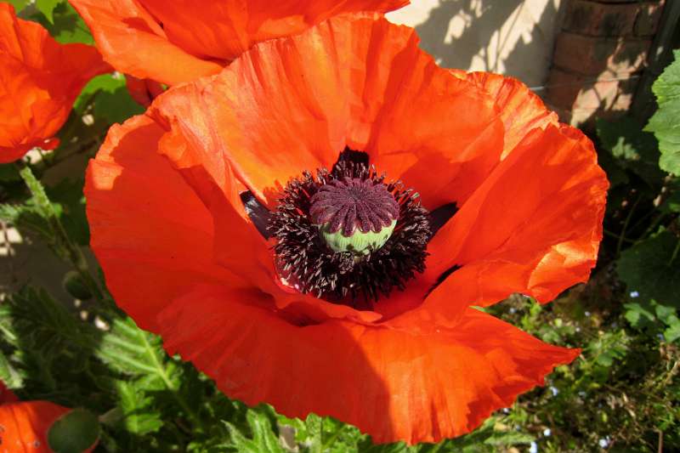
Any idea how wide the hairy green stem at pixel (59,231) is? Answer in a sentence. I'd say 0.4 centimeters.
What's your best estimate of how long the petal with ruffled edge at pixel (359,365) is? Answer in a sentence. I make the petal with ruffled edge at pixel (359,365) about 10.7 centimeters.
Measured side to side, is the poppy flower center at pixel (349,234) larger than 2 centimeters? Yes.
Checking: how far is the hairy green stem at pixel (59,231) from my camera right now? Answer in a sentence. It's roughly 35.0 centimeters from the lens.
